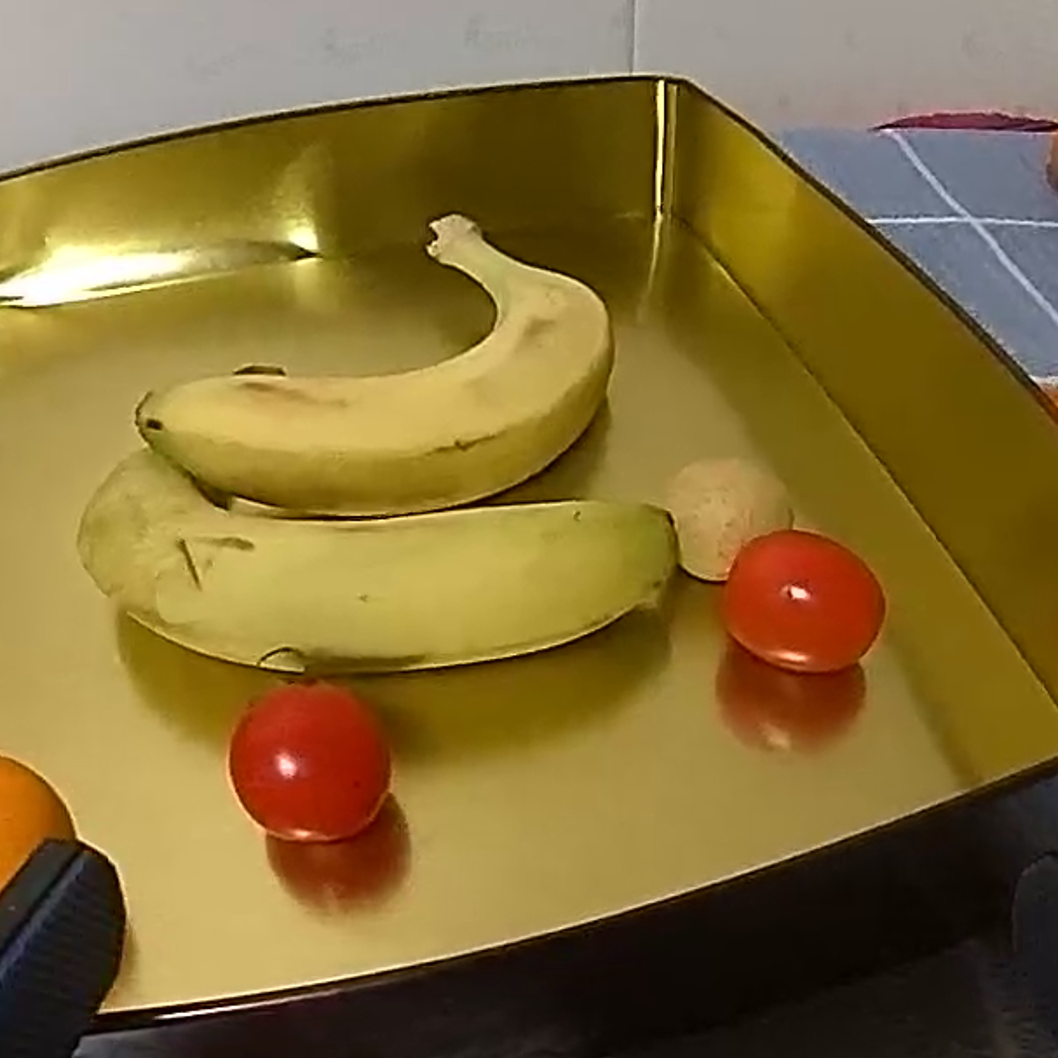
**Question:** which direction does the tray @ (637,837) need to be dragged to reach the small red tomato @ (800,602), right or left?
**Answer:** Right

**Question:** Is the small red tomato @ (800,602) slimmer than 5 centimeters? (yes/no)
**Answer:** Yes

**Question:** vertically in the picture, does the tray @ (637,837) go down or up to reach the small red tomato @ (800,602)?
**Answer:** Up

